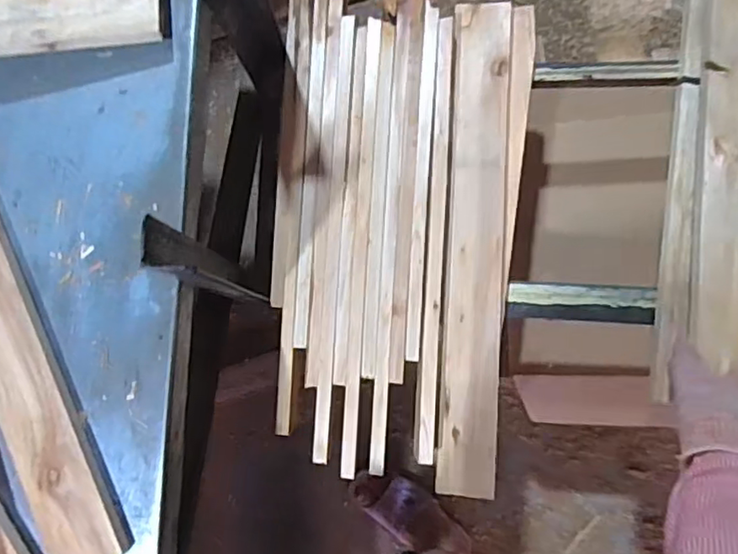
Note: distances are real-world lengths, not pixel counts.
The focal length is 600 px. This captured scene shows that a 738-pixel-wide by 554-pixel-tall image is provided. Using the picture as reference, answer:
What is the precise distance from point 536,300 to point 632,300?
9.8 centimetres

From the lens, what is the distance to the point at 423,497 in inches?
43.31

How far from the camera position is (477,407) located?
0.661 meters

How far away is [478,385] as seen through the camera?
2.175ft

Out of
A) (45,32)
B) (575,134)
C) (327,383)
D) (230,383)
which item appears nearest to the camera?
(45,32)

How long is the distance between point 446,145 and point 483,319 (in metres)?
0.188

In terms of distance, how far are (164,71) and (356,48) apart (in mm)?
247

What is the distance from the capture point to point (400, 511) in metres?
1.087

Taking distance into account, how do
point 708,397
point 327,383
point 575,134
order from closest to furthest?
point 708,397 → point 327,383 → point 575,134

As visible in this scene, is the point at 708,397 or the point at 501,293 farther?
the point at 501,293

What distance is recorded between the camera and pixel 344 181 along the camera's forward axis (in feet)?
2.142

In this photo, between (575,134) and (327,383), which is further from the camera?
(575,134)

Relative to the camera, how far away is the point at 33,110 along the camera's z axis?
1.580ft

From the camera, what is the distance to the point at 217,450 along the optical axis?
3.651ft

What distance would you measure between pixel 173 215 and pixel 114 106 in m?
0.105

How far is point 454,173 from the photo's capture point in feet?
2.214

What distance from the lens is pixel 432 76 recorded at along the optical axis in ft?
2.149

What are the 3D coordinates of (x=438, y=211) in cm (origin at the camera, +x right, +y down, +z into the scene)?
(6.8, -6.8, 65.1)

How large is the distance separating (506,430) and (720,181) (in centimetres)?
61.9

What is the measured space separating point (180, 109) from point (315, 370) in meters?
0.303

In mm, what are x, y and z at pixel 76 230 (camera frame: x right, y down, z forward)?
(-246, -39, 478)

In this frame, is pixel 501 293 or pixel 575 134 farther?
pixel 575 134

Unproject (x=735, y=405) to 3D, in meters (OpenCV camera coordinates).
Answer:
(0.295, 0.106, 0.547)
